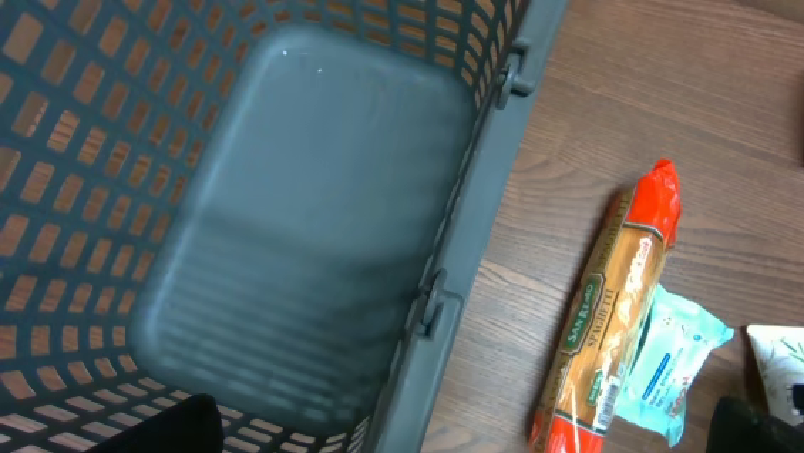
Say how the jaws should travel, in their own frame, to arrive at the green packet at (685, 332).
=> 209mm right; 176mm down; 280mm forward
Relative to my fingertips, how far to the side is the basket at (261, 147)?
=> 189mm left
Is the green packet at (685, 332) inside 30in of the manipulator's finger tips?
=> yep
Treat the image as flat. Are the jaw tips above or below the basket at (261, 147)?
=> below
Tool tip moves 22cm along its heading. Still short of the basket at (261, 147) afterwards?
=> yep
